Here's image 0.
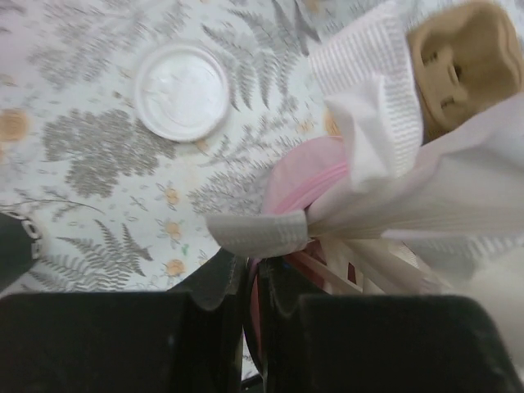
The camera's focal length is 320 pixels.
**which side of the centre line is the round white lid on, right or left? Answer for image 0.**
Left.

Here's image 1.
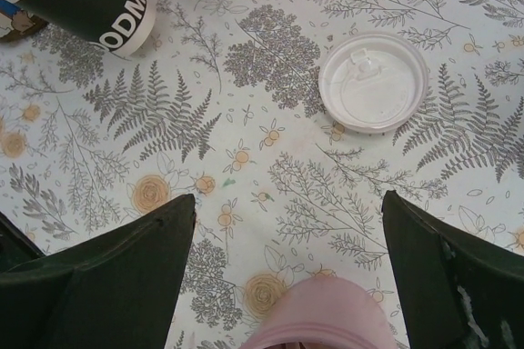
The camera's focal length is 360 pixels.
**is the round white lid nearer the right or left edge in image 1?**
Right.

